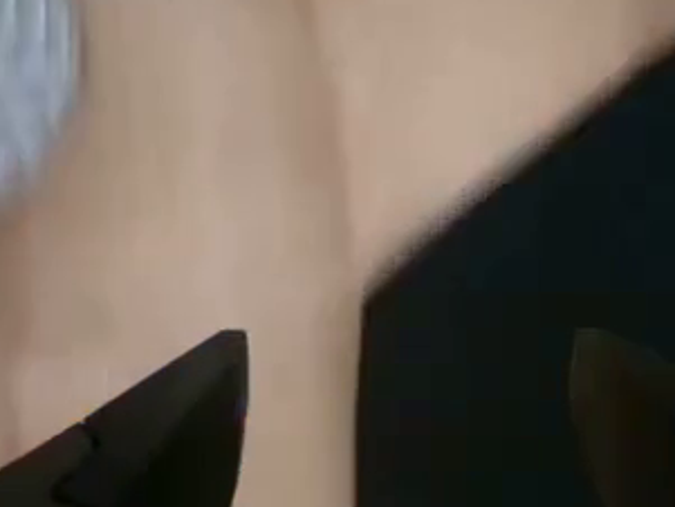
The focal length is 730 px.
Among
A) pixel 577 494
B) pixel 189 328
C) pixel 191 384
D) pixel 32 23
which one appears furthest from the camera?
pixel 189 328

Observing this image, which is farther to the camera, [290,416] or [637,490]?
[290,416]

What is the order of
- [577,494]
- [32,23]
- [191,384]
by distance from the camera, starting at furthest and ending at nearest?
[577,494], [32,23], [191,384]

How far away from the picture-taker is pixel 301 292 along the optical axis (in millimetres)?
265

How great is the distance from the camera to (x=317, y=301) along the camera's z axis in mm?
264

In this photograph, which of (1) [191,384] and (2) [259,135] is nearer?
(1) [191,384]

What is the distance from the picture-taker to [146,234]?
0.893 feet

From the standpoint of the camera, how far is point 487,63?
0.261 meters

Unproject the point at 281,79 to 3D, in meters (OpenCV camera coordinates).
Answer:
(-0.020, -0.064, 0.269)

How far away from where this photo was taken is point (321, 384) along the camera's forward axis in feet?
0.863

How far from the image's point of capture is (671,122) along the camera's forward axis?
25.0cm

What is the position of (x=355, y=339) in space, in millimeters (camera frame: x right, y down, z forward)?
(7, 31, 262)

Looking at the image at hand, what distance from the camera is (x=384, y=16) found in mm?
266

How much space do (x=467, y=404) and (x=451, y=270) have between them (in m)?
0.047

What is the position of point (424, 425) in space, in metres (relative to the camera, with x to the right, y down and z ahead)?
(0.031, 0.059, 0.254)

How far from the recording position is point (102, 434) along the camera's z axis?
7.2 cm

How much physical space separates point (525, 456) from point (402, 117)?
126 millimetres

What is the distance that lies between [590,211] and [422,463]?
0.105 meters

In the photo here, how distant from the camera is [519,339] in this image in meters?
0.252

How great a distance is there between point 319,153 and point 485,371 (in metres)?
0.097

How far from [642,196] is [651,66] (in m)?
0.047

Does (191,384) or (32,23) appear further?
(32,23)

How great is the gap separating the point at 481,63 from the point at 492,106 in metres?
0.016
